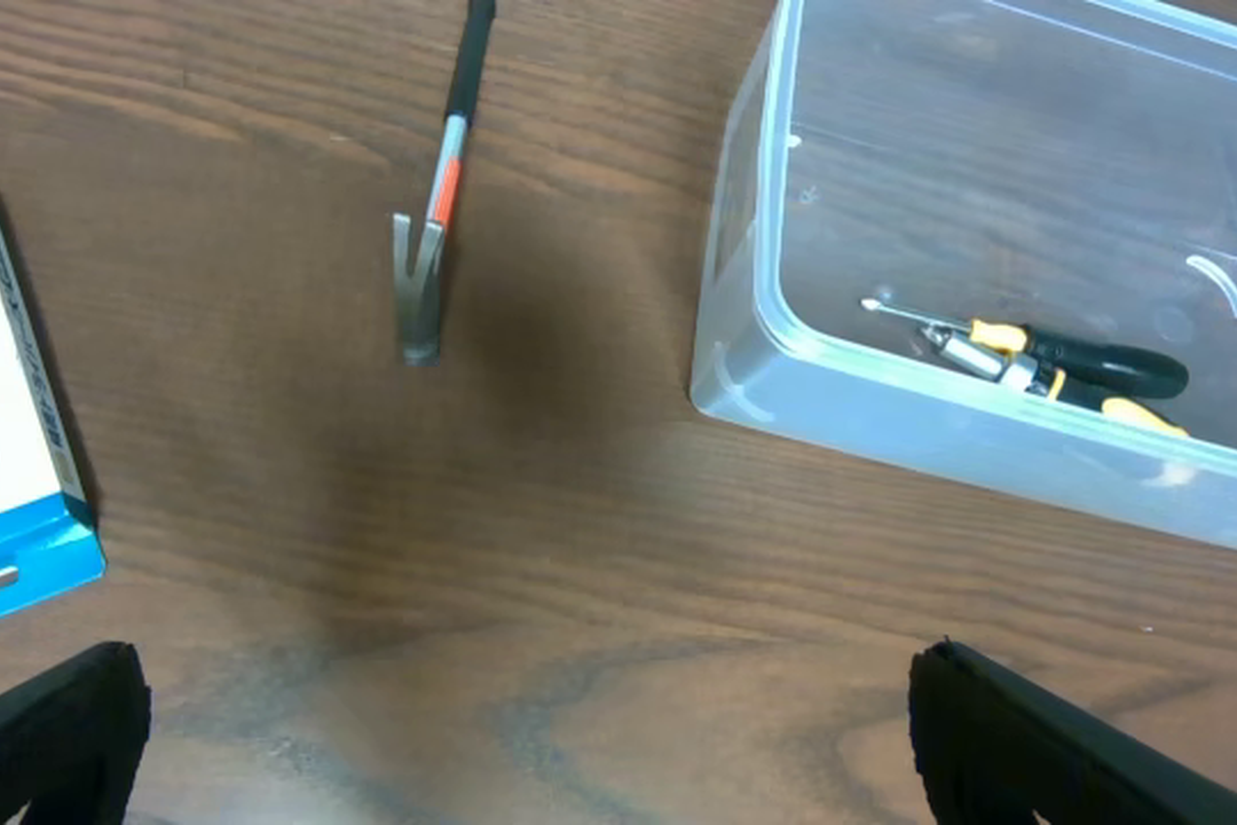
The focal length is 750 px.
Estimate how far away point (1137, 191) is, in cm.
38.2
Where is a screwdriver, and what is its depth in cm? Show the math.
Pixel: (1015, 370)
Endpoints: (925, 339), (1184, 431)
Span in pixels = sqrt((1184 - 925)**2 + (431 - 339)**2) = 275 px
Actual span ~ 12.9 cm
Distance from the camera = focal length * actual span / span in pixels = 750 * 12.9 / 275 = 35.2 cm
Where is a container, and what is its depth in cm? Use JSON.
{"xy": [1004, 159], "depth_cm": 37.5}
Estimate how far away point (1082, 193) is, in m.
0.376
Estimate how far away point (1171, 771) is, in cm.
6.4
